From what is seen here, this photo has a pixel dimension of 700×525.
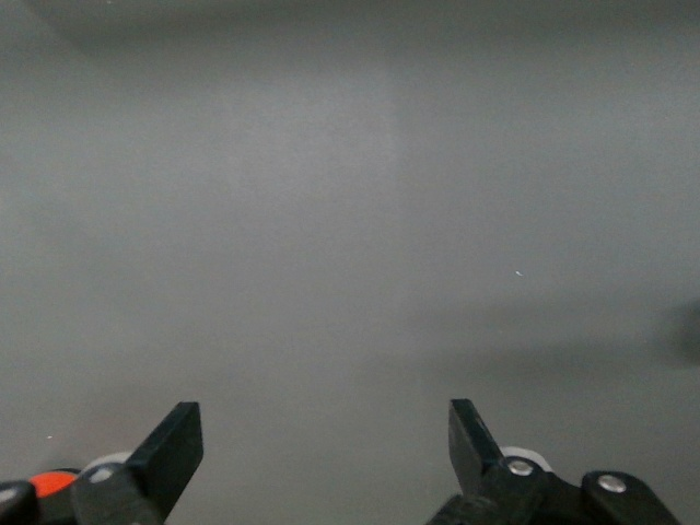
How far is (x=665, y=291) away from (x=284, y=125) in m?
0.51

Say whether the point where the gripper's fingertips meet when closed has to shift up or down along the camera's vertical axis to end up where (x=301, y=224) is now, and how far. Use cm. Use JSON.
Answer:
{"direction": "up", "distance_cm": 11.7}

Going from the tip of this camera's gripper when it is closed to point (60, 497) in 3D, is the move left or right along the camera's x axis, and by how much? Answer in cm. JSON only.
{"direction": "left", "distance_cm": 6.3}

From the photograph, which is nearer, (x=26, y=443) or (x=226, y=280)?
(x=226, y=280)

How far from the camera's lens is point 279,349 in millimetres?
578

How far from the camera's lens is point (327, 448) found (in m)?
0.59

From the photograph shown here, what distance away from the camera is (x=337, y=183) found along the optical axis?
53.5cm

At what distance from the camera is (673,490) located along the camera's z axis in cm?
54.6

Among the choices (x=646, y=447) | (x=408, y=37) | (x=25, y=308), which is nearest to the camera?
(x=408, y=37)

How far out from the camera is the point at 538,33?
0.48 meters

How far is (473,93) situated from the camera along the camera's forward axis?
1.643 ft

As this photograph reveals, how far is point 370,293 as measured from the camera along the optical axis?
1.811ft

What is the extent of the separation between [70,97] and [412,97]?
0.45 meters

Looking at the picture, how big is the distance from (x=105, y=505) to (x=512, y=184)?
0.51 metres

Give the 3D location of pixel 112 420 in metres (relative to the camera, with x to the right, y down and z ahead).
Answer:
(-0.360, 0.229, 0.627)

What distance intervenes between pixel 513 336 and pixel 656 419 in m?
0.21

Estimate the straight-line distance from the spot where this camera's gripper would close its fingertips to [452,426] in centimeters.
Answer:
4.9

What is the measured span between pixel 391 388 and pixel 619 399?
29.1 centimetres

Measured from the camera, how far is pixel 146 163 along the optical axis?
559 millimetres

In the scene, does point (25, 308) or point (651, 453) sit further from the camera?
point (25, 308)

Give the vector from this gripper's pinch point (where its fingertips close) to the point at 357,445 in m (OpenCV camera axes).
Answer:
(0.015, 0.186, 0.423)

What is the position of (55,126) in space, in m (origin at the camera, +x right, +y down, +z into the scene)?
(-0.401, -0.189, 0.565)

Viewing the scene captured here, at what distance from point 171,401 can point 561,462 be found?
0.55m

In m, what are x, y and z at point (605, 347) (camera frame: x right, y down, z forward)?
(0.316, 0.101, 0.528)

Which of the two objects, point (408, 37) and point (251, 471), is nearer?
point (408, 37)

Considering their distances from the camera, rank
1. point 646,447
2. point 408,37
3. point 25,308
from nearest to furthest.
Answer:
point 408,37
point 646,447
point 25,308

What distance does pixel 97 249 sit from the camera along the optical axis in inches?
23.11
